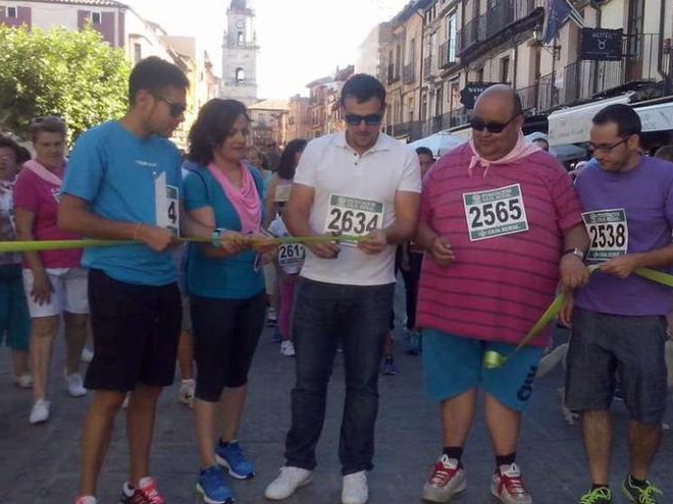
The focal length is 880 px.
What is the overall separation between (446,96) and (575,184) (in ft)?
132

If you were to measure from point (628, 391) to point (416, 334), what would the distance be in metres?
4.32

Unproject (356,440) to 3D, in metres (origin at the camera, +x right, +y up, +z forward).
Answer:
(0.10, -0.95, 4.41)

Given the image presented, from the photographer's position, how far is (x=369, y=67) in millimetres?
71452

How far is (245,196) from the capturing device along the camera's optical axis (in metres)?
4.44

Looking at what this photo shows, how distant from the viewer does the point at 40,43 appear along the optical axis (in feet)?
132

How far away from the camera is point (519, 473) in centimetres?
440

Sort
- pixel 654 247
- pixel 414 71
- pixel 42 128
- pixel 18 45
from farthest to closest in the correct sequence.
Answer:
pixel 414 71
pixel 18 45
pixel 42 128
pixel 654 247

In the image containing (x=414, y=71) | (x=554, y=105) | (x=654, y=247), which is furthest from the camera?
(x=414, y=71)

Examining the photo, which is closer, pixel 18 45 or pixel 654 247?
pixel 654 247

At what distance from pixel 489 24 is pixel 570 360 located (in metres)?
31.7

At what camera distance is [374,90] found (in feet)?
13.9

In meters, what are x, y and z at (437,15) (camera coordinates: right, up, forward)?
(5.35, 12.47, 46.27)

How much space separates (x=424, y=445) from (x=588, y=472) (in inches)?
40.2

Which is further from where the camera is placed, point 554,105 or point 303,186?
point 554,105

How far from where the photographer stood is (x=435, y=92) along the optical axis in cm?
4596

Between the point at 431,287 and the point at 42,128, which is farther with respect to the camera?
the point at 42,128

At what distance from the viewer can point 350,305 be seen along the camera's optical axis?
4340 millimetres

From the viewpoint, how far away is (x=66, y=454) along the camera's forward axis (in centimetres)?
509

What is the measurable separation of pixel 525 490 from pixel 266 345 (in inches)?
185

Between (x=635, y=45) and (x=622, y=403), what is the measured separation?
15.5 m

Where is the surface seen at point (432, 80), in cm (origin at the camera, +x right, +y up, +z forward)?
(506, 900, 4612)

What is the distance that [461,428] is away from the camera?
4.49m
